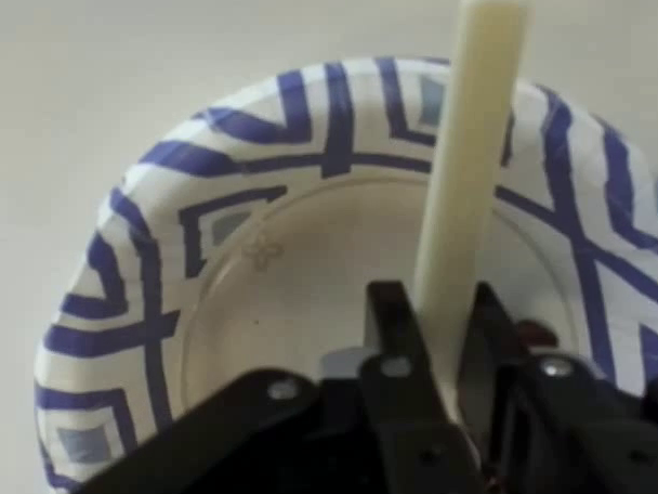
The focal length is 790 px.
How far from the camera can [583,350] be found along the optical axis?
0.614ft

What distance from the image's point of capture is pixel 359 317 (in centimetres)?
19.6

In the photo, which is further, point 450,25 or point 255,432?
point 450,25

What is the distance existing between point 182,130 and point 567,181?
0.082 metres

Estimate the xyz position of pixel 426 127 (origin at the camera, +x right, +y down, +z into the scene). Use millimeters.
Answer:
(20, -25, 168)

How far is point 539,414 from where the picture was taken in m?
0.118

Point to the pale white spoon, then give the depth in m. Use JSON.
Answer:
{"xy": [472, 128], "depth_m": 0.143}

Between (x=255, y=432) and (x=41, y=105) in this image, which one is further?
(x=41, y=105)

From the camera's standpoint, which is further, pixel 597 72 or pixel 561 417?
pixel 597 72

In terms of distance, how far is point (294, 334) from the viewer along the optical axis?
19.5 centimetres

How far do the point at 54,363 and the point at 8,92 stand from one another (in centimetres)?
6.9

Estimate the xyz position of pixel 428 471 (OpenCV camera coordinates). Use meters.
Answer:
(0.012, 0.027, 0.095)

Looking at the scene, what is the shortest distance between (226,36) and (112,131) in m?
0.036

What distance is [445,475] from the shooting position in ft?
0.310

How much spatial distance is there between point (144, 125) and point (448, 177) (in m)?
0.084

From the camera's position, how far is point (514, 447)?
0.436ft

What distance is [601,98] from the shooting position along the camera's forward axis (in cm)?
20.3

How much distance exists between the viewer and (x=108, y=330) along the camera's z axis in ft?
0.562
